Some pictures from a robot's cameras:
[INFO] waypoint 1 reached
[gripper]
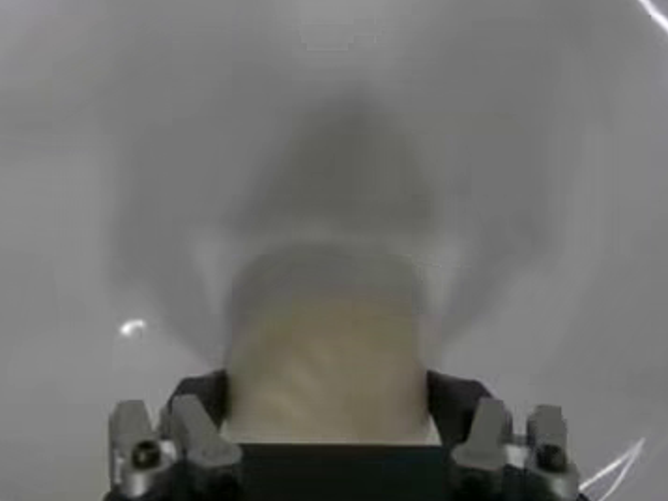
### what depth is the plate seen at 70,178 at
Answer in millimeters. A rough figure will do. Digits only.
220

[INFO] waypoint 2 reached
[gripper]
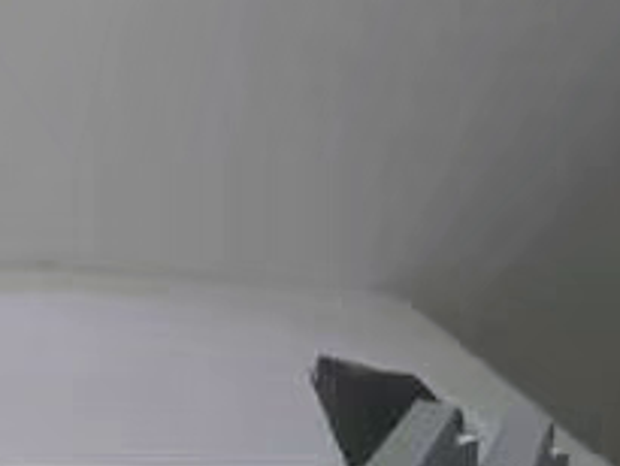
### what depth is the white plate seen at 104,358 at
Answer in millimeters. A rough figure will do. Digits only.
505

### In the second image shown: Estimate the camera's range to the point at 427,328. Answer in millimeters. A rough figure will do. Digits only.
682

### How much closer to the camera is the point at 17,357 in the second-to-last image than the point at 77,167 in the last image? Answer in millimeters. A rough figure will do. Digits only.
449

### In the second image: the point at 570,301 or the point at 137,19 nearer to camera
point at 137,19

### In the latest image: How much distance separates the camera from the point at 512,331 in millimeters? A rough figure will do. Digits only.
784

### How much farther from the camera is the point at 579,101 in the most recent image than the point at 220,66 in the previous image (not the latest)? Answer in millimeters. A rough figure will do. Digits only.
524

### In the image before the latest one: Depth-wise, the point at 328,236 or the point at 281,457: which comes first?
point at 281,457

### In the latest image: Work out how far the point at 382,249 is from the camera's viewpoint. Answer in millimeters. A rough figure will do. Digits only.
741

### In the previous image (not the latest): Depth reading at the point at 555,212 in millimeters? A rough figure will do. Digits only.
255

